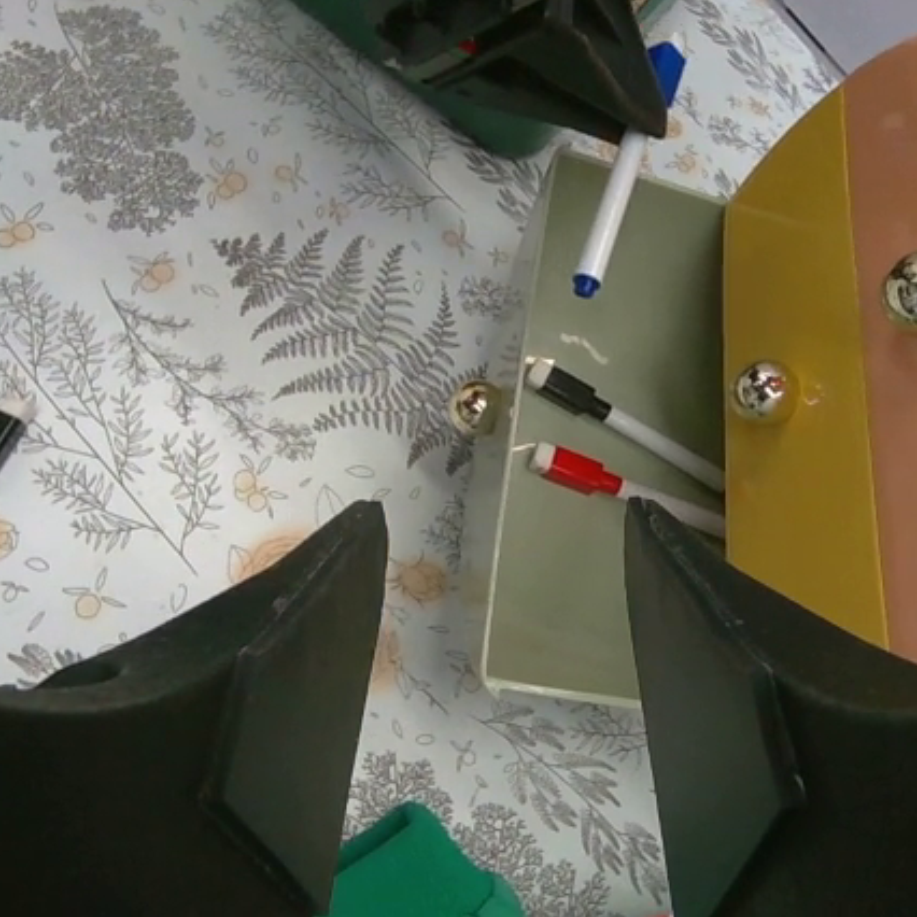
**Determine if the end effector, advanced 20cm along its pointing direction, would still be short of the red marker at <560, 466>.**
No.

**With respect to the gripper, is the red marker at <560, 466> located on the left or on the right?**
Right.

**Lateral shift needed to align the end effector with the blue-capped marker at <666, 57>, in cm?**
5.8cm right.

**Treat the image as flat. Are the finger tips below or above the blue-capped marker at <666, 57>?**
Below.

